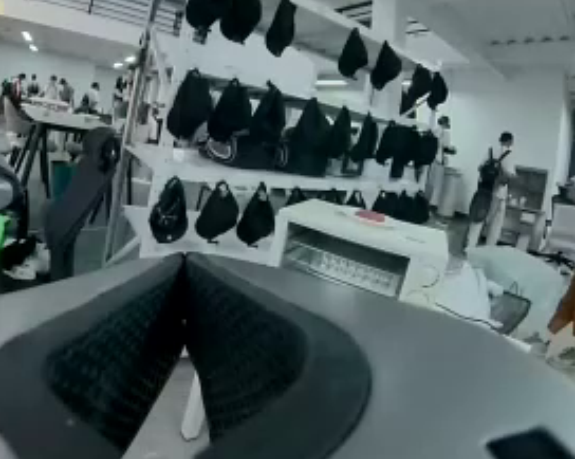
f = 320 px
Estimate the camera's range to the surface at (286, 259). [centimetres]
98.1 cm.
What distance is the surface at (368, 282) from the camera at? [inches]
36.3 in.
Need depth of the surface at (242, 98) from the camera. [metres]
1.153 m.
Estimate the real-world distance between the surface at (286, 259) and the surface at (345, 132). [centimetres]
94.4 cm.
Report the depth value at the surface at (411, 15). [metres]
2.808 m.
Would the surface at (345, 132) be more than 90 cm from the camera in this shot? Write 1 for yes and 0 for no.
1
